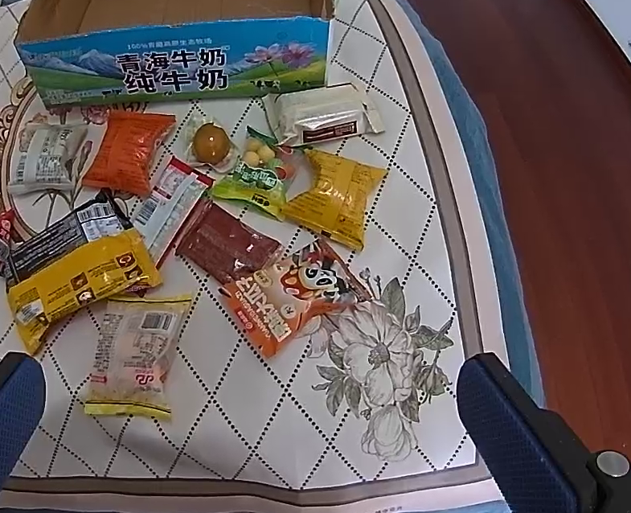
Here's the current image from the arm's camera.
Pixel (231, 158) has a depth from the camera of 0.510 m.
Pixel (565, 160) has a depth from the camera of 1.512 m.
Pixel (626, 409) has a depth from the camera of 1.177 m.
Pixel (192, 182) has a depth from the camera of 0.497 m.
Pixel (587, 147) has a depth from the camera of 1.541 m.
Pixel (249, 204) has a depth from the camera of 0.494 m.
